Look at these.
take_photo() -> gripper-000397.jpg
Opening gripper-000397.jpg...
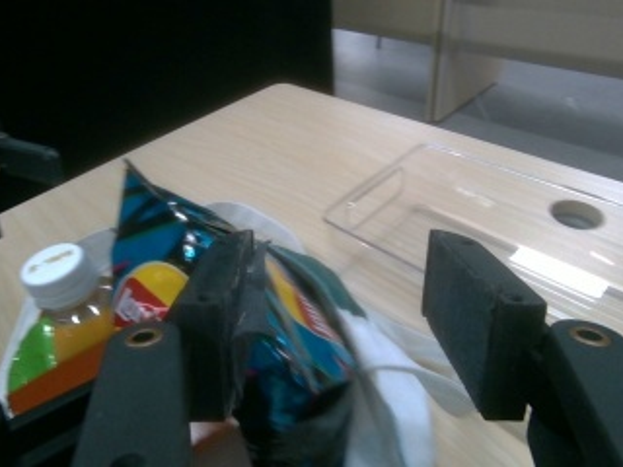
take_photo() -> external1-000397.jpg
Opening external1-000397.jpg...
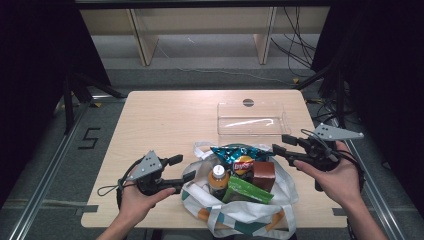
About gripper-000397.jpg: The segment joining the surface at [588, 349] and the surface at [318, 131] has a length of 23.1 inches.
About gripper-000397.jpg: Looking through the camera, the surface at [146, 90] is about 54.3 inches away.
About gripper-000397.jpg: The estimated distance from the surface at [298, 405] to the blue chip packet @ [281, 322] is 1.2 inches.
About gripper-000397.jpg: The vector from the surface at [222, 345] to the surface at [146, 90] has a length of 58.8 inches.
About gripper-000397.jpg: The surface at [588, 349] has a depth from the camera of 2.5 inches.
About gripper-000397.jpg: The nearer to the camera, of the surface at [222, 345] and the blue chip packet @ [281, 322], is the surface at [222, 345].
